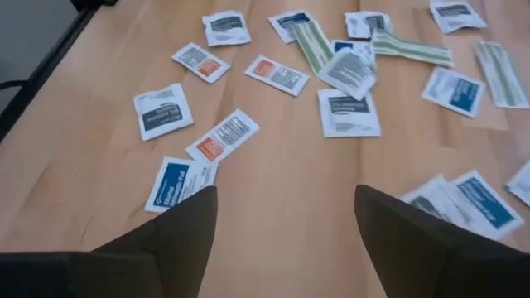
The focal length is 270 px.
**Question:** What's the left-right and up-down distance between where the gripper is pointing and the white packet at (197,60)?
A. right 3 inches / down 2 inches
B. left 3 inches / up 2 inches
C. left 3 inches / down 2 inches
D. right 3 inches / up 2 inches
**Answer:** B

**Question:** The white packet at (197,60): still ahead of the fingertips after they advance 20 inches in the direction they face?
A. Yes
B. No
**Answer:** B

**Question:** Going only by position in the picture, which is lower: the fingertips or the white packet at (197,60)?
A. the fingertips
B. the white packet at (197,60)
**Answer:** A

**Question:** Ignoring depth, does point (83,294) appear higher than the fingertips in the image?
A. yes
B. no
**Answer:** B

